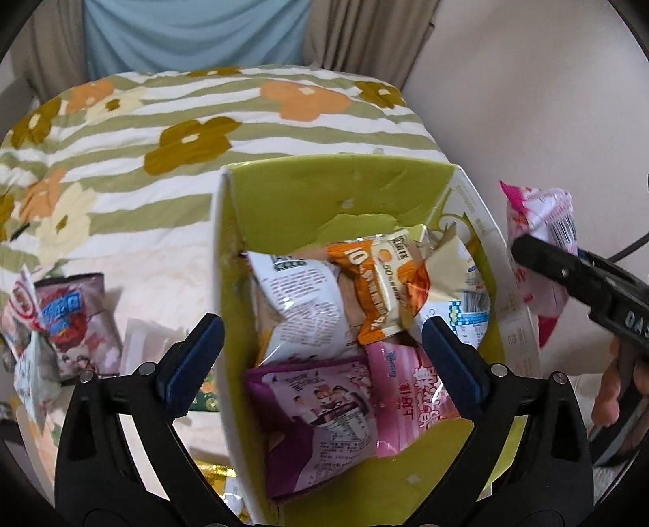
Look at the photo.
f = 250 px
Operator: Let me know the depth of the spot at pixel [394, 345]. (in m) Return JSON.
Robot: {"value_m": 0.221}
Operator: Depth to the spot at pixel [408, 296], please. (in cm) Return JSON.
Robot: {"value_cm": 22.0}
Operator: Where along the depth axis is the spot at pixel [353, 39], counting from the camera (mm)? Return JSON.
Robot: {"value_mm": 852}
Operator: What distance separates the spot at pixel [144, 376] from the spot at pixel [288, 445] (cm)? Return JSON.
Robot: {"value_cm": 14.2}
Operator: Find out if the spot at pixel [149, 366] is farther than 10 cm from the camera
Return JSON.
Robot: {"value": false}
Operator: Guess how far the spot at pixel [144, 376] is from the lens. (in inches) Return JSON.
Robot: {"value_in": 2.3}
